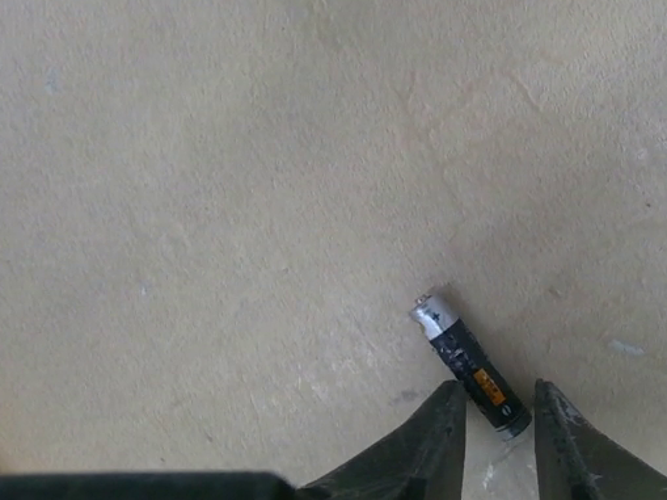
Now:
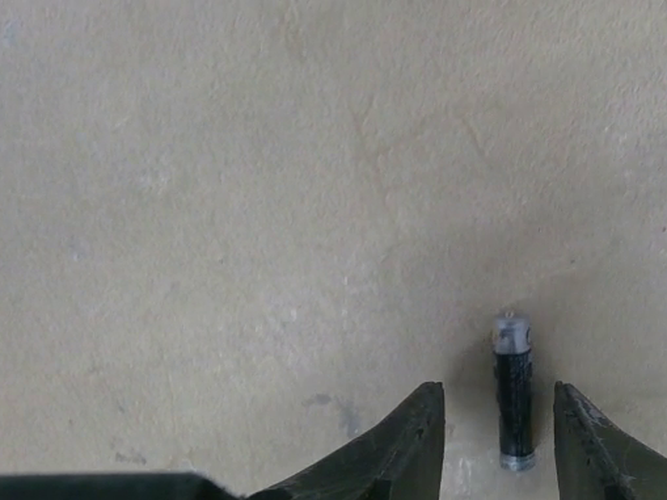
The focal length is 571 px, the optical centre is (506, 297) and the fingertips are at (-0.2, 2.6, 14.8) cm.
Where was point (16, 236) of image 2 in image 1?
[84, 280]
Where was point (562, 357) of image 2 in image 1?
[653, 309]
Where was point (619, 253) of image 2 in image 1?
out of view
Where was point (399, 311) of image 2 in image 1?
[474, 289]
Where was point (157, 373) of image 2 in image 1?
[239, 395]
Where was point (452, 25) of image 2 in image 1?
out of view
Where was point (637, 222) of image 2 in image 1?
out of view
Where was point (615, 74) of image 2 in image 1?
out of view
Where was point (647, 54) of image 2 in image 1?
out of view
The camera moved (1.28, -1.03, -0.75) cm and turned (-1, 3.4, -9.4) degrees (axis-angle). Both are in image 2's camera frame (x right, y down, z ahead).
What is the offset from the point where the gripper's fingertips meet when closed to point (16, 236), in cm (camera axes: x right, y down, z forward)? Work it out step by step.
Match in image 1: (84, 280)
Lens distortion: small
With the camera's turn undone = (84, 280) rotated by (1, -3.4, 9.4) degrees = (38, 194)
Parallax in y = 194 - 236 = -42 px
Pixels from centre = 194 - 297 = -103 px
Depth = (focal length * move down - pixels from centre * move ahead) / parallax = (571 * (-1.03) - (-103) * (-0.75)) / (-42) = (-588.13 - 77.25) / (-42) = -665.38 / (-42) = 15.8 cm
Right of the camera ≈ -13.8 cm
Down from the camera ≈ -1.7 cm
From the fingertips = (right, down, depth) - fingertips = (-13.8, -1.7, 15.8) - (-0.2, 2.6, 14.8) = (-13.6, -4.3, 1.0) cm
Between the fingers? no
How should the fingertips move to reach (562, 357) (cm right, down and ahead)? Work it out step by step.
Match in image 1: (653, 309)
Lens distortion: small
With the camera's turn undone = (653, 309) rotated by (1, -3.4, 9.4) degrees = (614, 320)
Parallax in x = 614 - 562 = 52 px
Pixels from centre = 614 - 506 = 108 px
Depth = (focal length * move right - pixels from centre * move ahead) / parallax = (571 * 1.28 - 108 * (-0.75)) / 52 = (730.88 - (-81)) / 52 = 811.88 / 52 = 15.6 cm
Right of the camera = (x - centre x) * depth / focal length = (562 - 506) * 15.6 / 571 = 1.5 cm
Down from the camera = (y - centre y) * depth / focal length = (357 - 297) * 15.6 / 571 = 1.6 cm
From the fingertips = (right, down, depth) - fingertips = (1.5, 1.6, 15.6) - (-0.2, 2.6, 14.8) = (1.7, -1.0, 0.8) cm
Between the fingers? maybe
